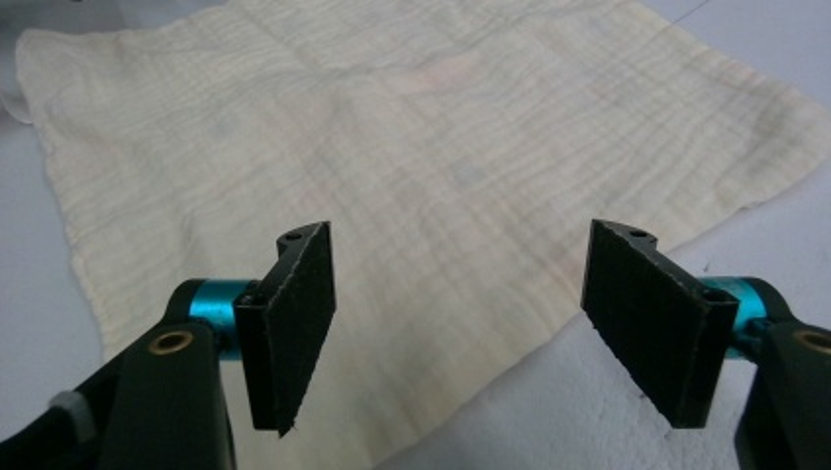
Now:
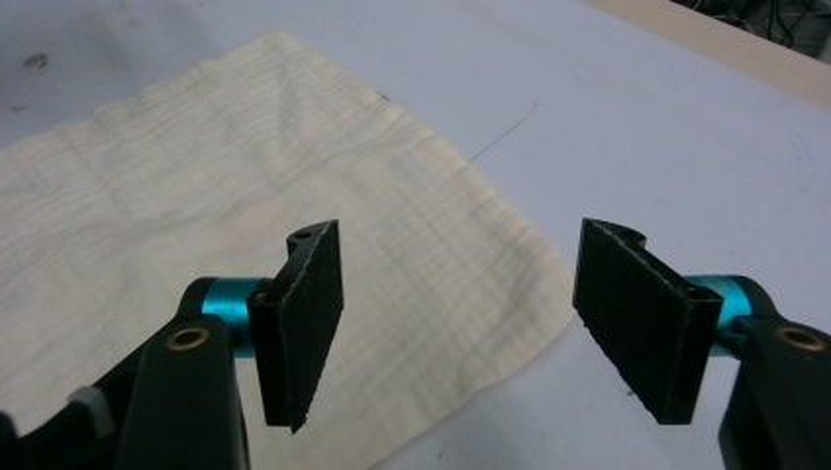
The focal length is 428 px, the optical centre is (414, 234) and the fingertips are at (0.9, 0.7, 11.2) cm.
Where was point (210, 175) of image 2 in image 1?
[394, 36]
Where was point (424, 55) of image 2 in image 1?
out of view
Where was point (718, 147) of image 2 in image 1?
out of view
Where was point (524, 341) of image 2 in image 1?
[784, 166]
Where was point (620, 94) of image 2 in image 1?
out of view
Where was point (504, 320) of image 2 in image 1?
[756, 147]
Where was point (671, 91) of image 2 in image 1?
out of view
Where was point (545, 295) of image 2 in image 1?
[808, 121]
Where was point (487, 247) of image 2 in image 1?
[712, 92]
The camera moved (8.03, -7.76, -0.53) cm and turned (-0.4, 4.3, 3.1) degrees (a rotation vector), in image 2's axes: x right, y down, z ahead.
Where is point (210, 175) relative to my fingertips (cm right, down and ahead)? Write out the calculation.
Same point in image 1: (394, 36)
Lens distortion: small
With the camera's turn undone = (394, 36) rotated by (0.4, -4.3, -3.1) degrees = (351, 33)
Disparity in y = 33 - 175 = -142 px
Pixels from centre = 33 - 234 = -201 px
Depth = (focal length · move down - pixels from centre · move ahead) / disparity = (428 · (-7.76) - (-201) · (-0.53)) / (-142) = (-3321.28 - 106.53) / (-142) = -3427.81 / (-142) = 24.1 cm
Right of the camera = (x - centre x) · depth / focal length = (210 - 414) · 24.1 / 428 = -11.5 cm
Down from the camera = (y - centre y) · depth / focal length = (175 - 234) · 24.1 / 428 = -3.3 cm
Offset = (right, down, depth) - fingertips = (-11.5, -3.3, 24.1) - (0.9, 0.7, 11.2) = (-12.4, -4.0, 12.9) cm
Between the fingers? no
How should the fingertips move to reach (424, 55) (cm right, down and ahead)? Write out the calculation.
Same point in image 1: out of view, so can't triangulate
Depth by eye ≈ 28.5 cm
Right of the camera = (x - centre x) · depth / focal length = (424 - 414) · 28.5 / 428 = 0.7 cm
Down from the camera = (y - centre y) · depth / focal length = (55 - 234) · 28.5 / 428 = -11.9 cm
Offset = (right, down, depth) - fingertips = (0.7, -11.9, 28.5) - (0.9, 0.7, 11.2) = (-0.2, -12.6, 17.3) cm
Between the fingers? no
